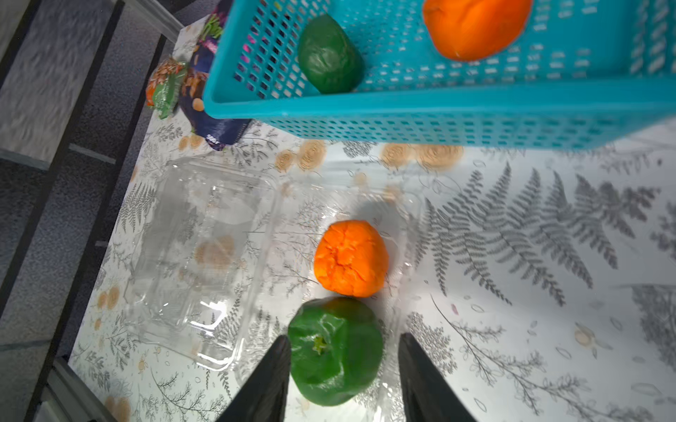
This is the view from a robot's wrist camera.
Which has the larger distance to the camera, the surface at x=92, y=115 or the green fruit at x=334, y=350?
I think the surface at x=92, y=115.
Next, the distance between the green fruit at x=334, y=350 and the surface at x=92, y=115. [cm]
Roughly 66.7 centimeters.
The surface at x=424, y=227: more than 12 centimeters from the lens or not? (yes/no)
Yes
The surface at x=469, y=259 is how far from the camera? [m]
The surface at x=469, y=259 sits about 0.189 meters away.
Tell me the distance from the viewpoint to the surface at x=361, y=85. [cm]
Somewhere near 27.2 centimeters.
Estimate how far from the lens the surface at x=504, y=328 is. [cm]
The surface at x=504, y=328 sits about 16.9 centimeters away.
